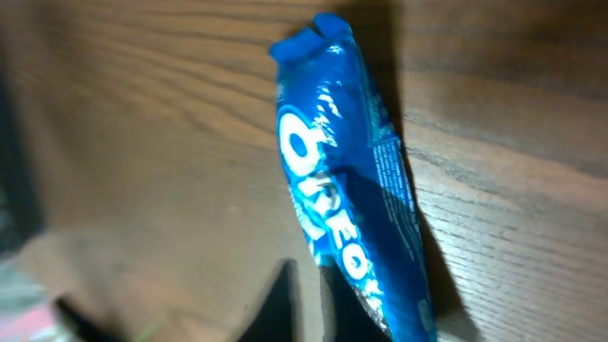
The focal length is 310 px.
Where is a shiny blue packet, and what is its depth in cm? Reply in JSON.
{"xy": [338, 138], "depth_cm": 12.2}
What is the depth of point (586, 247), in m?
0.12
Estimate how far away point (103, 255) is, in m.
0.42
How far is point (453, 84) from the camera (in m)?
0.13
